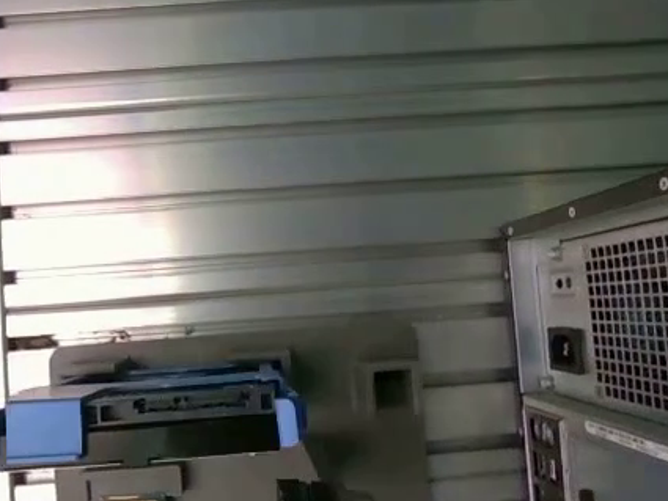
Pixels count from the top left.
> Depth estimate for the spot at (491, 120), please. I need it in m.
0.401 meters
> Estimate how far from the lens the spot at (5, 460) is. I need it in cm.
19.9 centimeters
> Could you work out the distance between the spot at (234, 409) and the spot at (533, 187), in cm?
26.1 centimeters
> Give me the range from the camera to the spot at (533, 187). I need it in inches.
15.8 inches
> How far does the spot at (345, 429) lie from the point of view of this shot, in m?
0.365 meters
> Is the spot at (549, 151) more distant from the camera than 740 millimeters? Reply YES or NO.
NO
